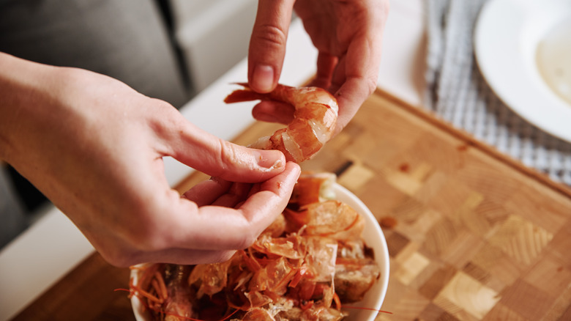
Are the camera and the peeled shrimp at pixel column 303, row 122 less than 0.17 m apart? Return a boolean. False
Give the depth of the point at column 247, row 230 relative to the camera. Around 0.302 m.
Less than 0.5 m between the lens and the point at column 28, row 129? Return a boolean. True
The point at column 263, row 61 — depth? Around 0.375 m.
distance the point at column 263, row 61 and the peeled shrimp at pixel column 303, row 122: Around 0.043 m.
